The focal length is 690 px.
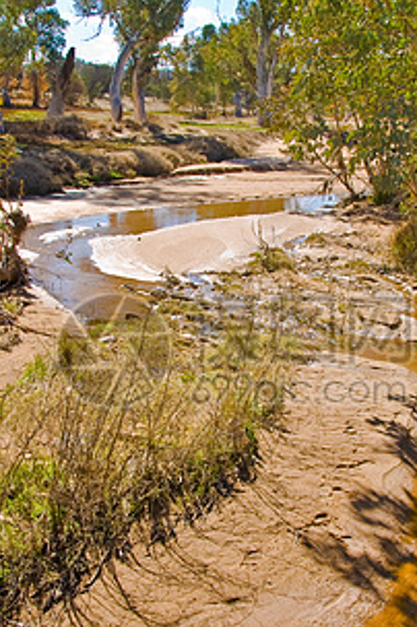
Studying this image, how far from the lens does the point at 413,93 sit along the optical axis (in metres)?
9.19

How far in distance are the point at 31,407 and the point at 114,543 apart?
145 centimetres

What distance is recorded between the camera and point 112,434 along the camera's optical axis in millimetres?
4746

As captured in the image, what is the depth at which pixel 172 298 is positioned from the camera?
1042 centimetres

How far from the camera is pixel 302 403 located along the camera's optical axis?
6.37 metres

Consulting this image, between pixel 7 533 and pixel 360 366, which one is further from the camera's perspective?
pixel 360 366

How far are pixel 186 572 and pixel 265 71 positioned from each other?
45.6 m

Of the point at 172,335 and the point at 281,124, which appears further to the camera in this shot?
the point at 281,124

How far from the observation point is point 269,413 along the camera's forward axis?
593 centimetres

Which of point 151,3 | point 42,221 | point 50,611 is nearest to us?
point 50,611

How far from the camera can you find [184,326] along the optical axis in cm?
878

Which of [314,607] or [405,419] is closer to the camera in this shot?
[314,607]

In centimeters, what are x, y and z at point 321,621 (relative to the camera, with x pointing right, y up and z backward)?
(62, -170, -366)

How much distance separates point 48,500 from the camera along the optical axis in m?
4.20

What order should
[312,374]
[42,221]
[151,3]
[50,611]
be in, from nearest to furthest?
[50,611]
[312,374]
[42,221]
[151,3]

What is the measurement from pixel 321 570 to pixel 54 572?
1.58 m

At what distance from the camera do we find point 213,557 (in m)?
4.13

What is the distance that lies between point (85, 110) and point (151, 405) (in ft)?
151

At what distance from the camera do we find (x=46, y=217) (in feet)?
56.6

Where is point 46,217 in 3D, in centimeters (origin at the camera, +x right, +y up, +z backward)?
(-398, 233, -1727)

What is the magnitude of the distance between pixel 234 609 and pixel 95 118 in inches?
1550

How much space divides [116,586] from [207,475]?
120 cm

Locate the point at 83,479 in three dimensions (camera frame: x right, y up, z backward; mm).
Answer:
(-789, -1057, -4331)
